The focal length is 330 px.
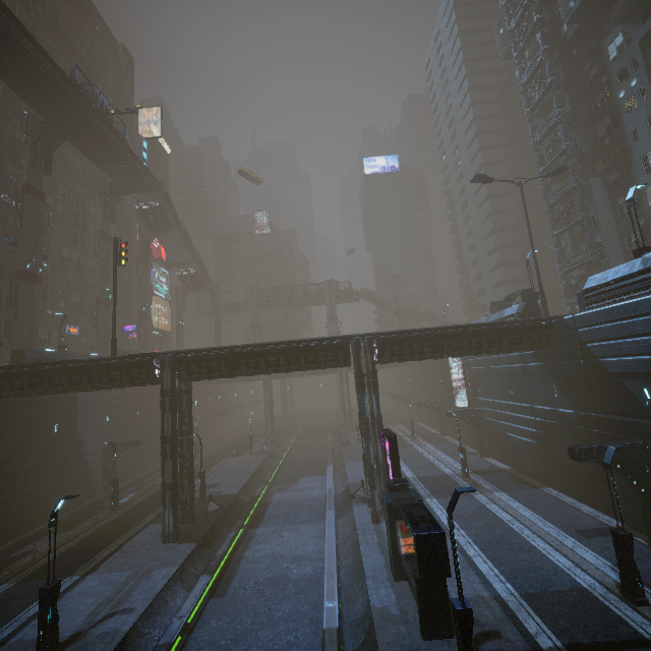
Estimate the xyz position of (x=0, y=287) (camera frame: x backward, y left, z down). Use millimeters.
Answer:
(-34031, 33978, -3988)

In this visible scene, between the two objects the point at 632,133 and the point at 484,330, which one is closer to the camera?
the point at 484,330

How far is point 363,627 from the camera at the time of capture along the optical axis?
13.2m

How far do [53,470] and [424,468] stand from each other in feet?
107

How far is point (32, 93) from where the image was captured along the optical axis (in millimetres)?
30531

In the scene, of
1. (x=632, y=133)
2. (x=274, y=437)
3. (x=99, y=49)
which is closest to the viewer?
(x=632, y=133)

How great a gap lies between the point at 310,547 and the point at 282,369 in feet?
37.5

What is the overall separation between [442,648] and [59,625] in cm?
1592

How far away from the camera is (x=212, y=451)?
49844mm

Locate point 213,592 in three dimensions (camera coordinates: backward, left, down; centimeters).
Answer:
(-1711, 591, 1404)

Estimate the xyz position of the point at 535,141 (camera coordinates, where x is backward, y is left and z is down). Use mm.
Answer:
(-39031, -25187, -22016)

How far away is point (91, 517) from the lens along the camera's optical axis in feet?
87.2

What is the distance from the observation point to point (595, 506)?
2011 cm

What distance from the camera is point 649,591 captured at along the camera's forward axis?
12.9 metres

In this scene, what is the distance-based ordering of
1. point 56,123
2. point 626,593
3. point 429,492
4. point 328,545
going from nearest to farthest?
point 626,593, point 328,545, point 429,492, point 56,123

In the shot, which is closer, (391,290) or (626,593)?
(626,593)

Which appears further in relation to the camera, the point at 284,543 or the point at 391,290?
the point at 391,290

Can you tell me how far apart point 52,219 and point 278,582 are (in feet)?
168

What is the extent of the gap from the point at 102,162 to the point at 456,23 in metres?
66.8

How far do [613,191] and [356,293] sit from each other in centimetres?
4508

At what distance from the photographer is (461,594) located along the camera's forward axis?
9.60m

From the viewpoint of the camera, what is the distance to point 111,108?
117ft

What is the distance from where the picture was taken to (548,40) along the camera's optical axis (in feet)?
119
